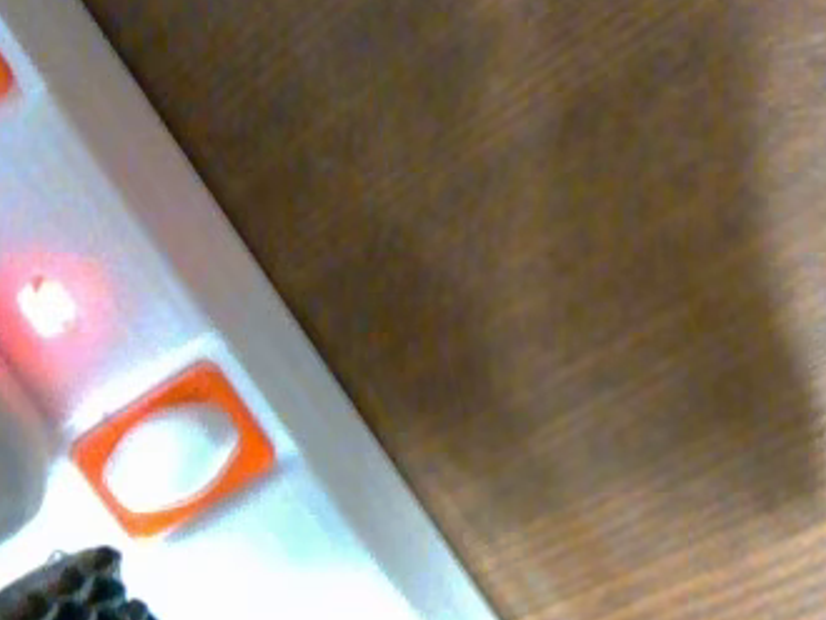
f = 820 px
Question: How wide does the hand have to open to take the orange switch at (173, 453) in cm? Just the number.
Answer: 2.1

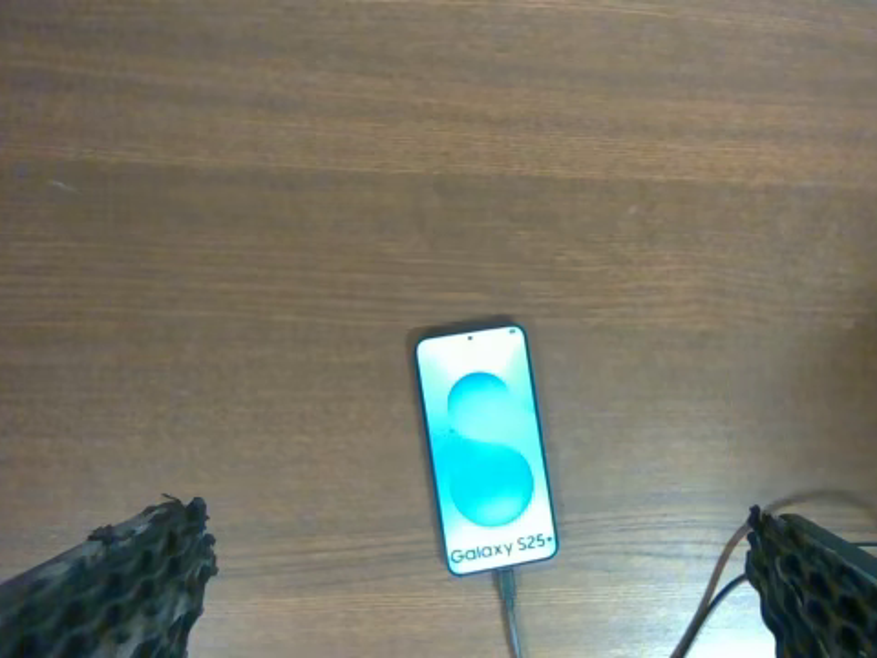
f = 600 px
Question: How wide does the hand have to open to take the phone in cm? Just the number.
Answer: 7.5

